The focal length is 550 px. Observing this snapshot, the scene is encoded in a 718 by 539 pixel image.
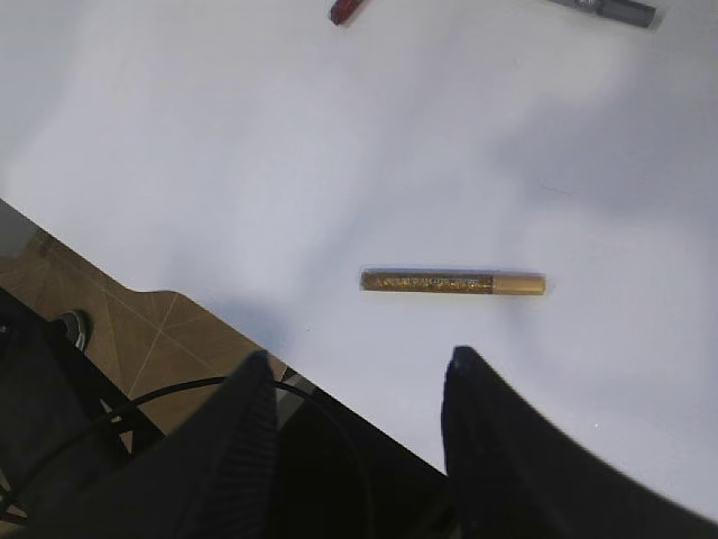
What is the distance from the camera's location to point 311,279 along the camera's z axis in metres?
0.437

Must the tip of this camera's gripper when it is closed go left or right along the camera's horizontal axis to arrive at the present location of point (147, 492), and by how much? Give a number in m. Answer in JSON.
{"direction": "left", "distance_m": 0.025}

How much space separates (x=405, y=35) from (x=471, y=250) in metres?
0.172

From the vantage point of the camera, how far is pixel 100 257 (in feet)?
1.715

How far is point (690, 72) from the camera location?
1.143ft

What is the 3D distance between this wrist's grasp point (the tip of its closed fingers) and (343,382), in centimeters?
31.1

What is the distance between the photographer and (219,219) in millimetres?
474

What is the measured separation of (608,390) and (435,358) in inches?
4.46

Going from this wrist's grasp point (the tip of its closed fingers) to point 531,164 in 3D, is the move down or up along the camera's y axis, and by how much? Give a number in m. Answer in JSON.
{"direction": "up", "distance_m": 0.083}

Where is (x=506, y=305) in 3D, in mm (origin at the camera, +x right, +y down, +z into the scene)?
(101, 40, 381)

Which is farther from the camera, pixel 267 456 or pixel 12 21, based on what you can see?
pixel 12 21

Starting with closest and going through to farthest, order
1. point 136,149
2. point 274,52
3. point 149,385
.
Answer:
point 274,52 → point 136,149 → point 149,385

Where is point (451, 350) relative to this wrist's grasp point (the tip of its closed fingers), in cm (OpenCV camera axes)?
(6.6, 4.8, 27.2)

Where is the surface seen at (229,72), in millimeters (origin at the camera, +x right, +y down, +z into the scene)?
(-114, -151, 478)

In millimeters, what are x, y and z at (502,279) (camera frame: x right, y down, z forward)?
(96, 21, 374)

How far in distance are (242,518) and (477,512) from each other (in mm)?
40

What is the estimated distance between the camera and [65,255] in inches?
63.64

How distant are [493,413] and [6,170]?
0.635 m

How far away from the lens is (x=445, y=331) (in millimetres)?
395

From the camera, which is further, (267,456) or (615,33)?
(615,33)

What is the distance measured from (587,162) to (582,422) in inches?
6.70

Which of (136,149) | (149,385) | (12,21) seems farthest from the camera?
(149,385)

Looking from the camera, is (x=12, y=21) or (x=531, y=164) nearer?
(x=531, y=164)

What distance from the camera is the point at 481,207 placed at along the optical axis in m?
0.391

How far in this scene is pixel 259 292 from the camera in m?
0.455

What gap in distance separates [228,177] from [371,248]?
14.6 centimetres

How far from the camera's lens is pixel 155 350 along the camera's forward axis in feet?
4.820
